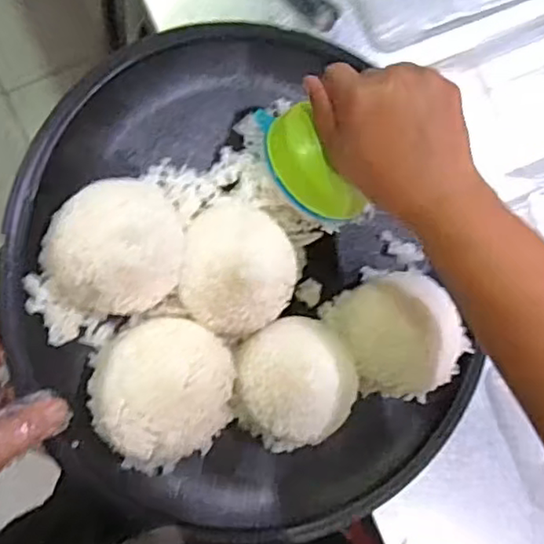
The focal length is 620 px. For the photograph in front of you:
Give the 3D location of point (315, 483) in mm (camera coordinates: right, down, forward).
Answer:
(30, 144, 446)

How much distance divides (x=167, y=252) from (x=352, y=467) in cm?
20.3

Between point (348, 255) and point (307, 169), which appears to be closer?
point (307, 169)

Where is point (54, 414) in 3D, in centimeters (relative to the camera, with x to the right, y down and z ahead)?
(-12.3, 8.0, 35.5)

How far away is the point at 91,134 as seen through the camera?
0.402 meters

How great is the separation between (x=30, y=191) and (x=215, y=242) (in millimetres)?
114

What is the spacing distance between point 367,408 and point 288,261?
0.443 feet

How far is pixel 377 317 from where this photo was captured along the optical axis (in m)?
0.433

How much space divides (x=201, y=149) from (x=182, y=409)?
0.582 feet

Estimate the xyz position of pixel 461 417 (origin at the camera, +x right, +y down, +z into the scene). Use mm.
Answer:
(139, 106, 478)

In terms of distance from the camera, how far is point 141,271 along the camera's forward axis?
1.176 ft

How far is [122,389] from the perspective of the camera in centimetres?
36.2

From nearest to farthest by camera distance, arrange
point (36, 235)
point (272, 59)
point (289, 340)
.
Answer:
point (36, 235) < point (289, 340) < point (272, 59)

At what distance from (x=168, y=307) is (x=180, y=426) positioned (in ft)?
0.245

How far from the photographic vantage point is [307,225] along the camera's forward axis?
43.3 cm

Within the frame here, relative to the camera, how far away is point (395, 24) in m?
0.487

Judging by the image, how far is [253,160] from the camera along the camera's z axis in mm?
426

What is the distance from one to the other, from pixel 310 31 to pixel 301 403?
274 mm

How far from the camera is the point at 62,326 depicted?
0.376 meters

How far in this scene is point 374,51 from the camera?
0.481 m

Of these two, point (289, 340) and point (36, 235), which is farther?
point (289, 340)

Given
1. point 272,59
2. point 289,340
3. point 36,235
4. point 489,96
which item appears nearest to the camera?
point 36,235

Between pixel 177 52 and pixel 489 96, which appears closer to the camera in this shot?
pixel 177 52
